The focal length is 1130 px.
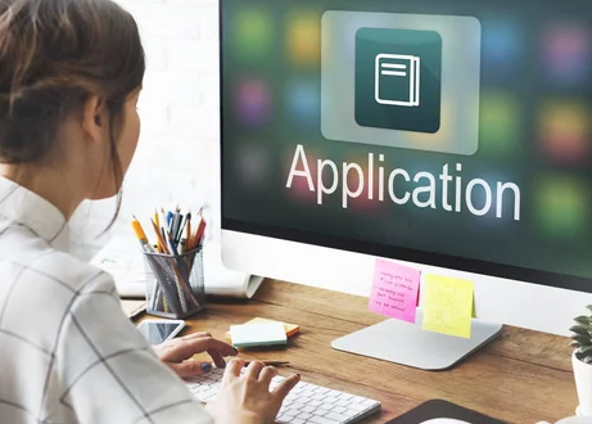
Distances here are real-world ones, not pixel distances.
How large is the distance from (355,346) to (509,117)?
0.41 metres

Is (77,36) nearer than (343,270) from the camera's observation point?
Yes

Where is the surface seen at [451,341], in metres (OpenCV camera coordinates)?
(0.22, 0.18, 1.59)

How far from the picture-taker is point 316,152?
5.18 ft

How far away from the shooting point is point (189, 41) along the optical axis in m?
2.26

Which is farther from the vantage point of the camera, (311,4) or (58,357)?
(311,4)

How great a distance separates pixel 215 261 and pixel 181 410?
36.2 inches

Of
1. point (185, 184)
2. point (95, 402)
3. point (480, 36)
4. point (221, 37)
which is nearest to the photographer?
point (95, 402)

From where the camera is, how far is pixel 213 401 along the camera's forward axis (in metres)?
1.36

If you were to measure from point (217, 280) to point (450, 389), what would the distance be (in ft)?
1.70

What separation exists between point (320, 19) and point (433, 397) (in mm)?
527

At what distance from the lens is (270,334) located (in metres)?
1.63

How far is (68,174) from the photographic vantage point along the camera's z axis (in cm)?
119

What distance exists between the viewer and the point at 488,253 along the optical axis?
145cm

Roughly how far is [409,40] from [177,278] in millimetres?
534

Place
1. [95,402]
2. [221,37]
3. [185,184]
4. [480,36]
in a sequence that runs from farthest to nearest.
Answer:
[185,184], [221,37], [480,36], [95,402]

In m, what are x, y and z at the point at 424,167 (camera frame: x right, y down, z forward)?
(0.17, -0.06, 1.48)

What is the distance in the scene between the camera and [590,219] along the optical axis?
1.35 m

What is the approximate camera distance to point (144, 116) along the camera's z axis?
7.82 feet

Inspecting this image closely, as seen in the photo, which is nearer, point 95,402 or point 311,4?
point 95,402

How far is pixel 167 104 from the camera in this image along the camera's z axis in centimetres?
233

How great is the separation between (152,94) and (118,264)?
0.52m

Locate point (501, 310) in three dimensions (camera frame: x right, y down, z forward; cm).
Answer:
(26, 13, 146)
